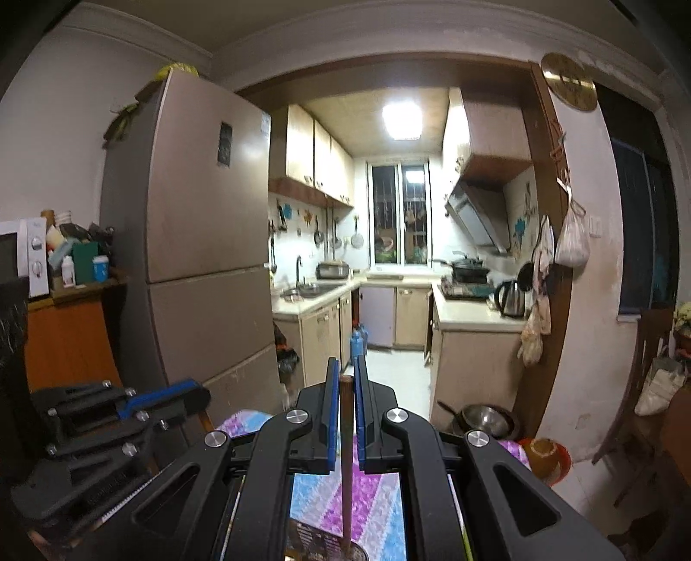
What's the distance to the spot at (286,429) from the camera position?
The depth is 0.08 meters.
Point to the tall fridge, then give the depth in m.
(203,259), 0.76 meters
